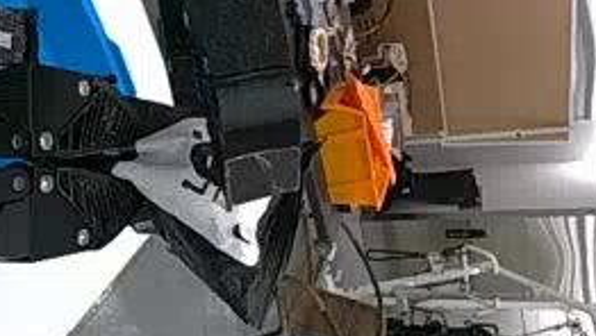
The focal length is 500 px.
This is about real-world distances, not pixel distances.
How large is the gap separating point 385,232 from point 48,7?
4.748m

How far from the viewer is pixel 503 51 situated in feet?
10.663

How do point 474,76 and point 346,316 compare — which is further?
point 474,76

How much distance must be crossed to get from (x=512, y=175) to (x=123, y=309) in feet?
13.759

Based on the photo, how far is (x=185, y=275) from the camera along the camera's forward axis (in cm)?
211.1

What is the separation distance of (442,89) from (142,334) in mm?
2575

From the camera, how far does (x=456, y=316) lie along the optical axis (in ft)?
13.989

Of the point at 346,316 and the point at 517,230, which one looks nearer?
the point at 346,316

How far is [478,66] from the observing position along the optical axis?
10.964ft

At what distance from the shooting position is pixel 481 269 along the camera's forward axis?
3.346 meters

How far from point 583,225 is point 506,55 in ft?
7.176

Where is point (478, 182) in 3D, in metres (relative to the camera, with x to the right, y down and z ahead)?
(1.836, 0.150, 5.016)

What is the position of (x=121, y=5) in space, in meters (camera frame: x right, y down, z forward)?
(-0.231, -0.214, 0.641)

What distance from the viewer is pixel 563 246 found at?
464.9 centimetres

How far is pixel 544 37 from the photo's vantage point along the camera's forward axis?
10.347 ft

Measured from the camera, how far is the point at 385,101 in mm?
1705

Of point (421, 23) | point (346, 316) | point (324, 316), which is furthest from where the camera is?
point (421, 23)

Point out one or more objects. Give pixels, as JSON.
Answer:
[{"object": "black packet", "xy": [185, 187]}]
